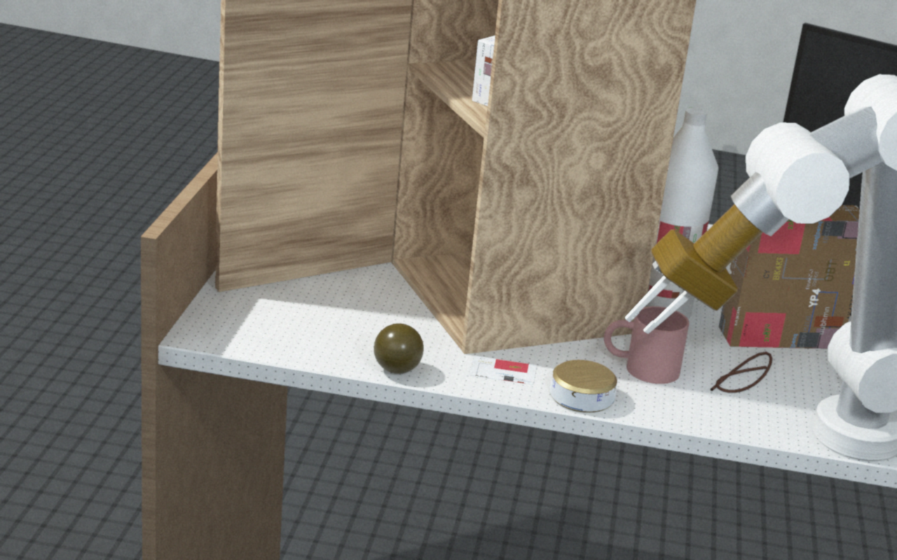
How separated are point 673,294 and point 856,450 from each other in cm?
38.8

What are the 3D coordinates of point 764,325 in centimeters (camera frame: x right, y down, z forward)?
(44.7, 6.5, 206.6)

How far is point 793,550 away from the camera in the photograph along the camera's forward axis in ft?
10.699

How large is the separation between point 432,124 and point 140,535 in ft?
4.548

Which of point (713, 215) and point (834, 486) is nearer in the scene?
point (834, 486)

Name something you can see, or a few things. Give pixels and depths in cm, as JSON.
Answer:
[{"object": "card", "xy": [503, 370], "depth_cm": 195.5}, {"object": "can", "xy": [583, 386], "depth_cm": 186.8}]

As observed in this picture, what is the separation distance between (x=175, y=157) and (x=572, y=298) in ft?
10.550

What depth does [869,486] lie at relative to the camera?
3527 millimetres

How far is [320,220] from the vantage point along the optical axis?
83.45 inches

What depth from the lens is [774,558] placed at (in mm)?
3228

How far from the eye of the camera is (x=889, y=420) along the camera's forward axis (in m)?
1.859

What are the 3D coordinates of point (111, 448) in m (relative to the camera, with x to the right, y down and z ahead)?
(-0.783, 0.391, 3.383)

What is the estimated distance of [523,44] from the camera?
5.932 ft

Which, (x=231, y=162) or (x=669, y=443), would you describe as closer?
(x=669, y=443)

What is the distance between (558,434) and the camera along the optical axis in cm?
361.2

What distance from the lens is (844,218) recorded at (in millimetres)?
2017

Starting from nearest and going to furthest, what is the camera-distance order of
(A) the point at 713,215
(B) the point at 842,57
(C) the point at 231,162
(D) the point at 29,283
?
(C) the point at 231,162 → (B) the point at 842,57 → (D) the point at 29,283 → (A) the point at 713,215

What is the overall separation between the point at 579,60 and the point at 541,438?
1865mm
